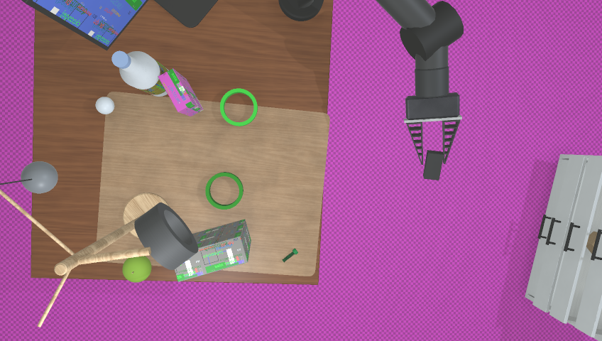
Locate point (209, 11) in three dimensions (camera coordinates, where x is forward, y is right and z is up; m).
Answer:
(1.125, -0.232, 0.402)

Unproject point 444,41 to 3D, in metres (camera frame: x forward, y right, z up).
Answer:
(0.900, 0.288, 0.260)

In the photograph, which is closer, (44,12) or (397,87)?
(44,12)

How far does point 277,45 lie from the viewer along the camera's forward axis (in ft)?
3.765

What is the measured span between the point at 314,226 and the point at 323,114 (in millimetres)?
295

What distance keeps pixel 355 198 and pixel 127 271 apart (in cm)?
105.2

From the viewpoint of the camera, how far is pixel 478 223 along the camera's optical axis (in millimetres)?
1953

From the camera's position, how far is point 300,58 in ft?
3.787

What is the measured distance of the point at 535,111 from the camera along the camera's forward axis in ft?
6.372

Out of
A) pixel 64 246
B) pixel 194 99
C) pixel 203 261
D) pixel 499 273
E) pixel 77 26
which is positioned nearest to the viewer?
pixel 64 246

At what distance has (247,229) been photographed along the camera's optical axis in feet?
3.761

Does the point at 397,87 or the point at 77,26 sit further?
the point at 397,87

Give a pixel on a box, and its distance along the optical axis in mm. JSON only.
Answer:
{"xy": [180, 93], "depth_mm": 971}

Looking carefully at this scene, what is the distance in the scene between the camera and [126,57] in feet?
2.726

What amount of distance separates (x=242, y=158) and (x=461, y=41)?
4.035 feet

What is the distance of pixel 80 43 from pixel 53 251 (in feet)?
1.729

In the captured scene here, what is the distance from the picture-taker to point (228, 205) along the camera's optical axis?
1138 mm

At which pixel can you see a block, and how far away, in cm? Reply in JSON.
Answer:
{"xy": [433, 165], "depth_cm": 101.2}

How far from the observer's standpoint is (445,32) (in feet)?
2.922
